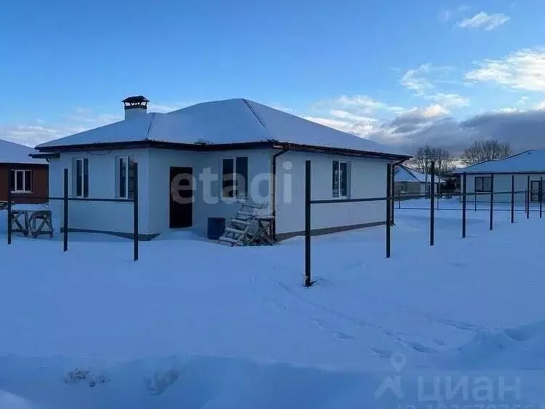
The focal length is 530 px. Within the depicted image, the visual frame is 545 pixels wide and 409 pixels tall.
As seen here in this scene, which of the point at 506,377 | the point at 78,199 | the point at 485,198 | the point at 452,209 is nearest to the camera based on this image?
the point at 506,377

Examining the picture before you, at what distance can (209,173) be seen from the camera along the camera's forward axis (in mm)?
15461

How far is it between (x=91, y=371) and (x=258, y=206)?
397 inches

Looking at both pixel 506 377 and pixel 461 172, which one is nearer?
pixel 506 377

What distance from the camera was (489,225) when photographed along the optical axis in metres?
18.6

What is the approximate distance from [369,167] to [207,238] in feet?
23.2

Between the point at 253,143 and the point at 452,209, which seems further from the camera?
the point at 452,209

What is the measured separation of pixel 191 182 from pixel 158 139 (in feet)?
6.49

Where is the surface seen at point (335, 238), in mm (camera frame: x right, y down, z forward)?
(1866, 1005, 15984)

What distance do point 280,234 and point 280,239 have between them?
0.15m

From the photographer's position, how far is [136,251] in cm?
1020

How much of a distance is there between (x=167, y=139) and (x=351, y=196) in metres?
6.64

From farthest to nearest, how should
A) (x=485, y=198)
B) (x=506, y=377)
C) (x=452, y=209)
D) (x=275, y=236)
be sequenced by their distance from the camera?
1. (x=485, y=198)
2. (x=452, y=209)
3. (x=275, y=236)
4. (x=506, y=377)

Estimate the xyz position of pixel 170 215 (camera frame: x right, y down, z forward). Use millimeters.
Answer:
(-2950, 307, 15172)

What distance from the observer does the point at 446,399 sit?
3651 mm

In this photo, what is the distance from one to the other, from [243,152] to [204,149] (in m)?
1.17

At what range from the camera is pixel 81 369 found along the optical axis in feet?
15.1

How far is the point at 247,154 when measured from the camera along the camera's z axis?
14797mm

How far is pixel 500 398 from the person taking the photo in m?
3.58

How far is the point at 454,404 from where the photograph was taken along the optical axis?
3.58 m

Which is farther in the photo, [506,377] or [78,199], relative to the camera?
[78,199]

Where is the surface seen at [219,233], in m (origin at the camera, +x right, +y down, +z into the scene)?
(-1.47, 0.80, 14.63)

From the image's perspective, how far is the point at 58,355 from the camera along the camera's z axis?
486 cm
